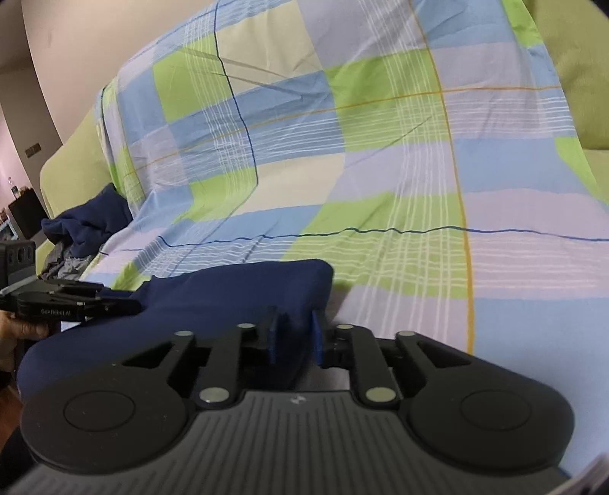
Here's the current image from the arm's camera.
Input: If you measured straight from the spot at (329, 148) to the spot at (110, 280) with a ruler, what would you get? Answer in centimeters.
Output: Around 40.3 cm
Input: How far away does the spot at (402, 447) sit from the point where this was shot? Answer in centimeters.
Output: Around 4.2 cm
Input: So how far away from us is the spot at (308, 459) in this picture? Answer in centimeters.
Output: Around 4.1 cm
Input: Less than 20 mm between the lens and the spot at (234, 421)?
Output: No
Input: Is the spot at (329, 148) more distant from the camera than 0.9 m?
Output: No
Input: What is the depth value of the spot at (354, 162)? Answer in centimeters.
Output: Around 36.8 cm
